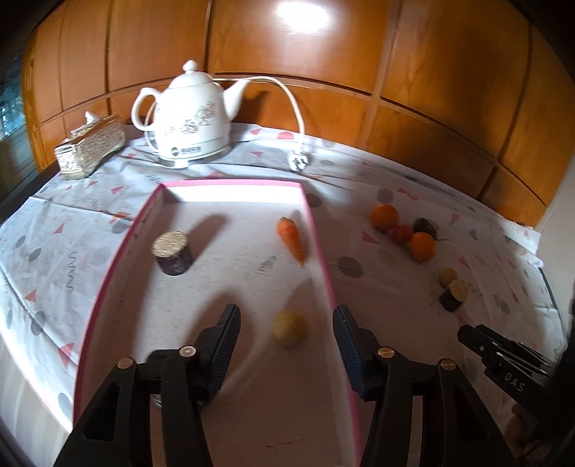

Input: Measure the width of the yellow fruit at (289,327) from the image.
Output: Somewhere near 2.6 cm.
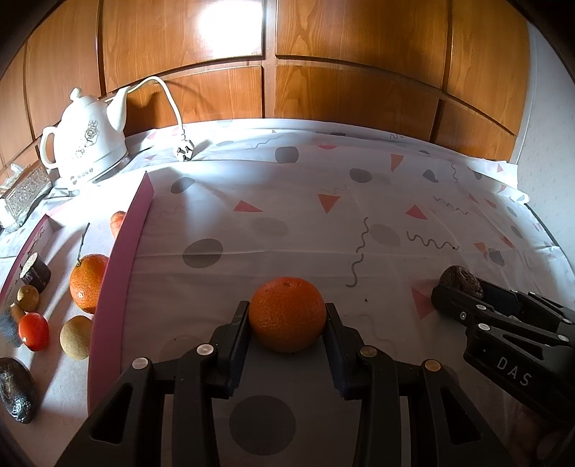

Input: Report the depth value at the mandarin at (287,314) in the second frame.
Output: Close to 9.5 cm.
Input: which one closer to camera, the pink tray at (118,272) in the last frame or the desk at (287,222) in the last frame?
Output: Looks like the pink tray.
